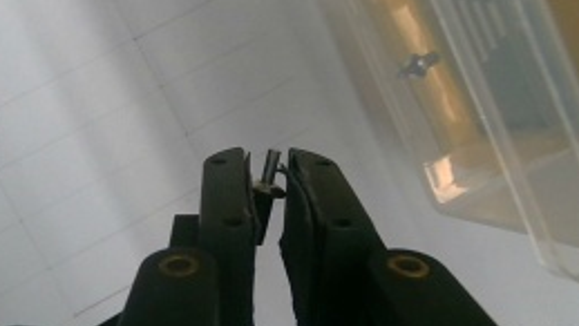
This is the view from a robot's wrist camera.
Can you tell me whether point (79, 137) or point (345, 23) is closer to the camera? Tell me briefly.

That would be point (79, 137).

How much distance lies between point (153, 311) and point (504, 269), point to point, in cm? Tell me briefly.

Roughly 30.7 cm.

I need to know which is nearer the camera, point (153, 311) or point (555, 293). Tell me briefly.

Point (153, 311) is in front.

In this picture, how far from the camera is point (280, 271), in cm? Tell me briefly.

It's roughly 28.5 cm from the lens.

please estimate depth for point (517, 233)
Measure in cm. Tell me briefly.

It's about 32.4 cm away.

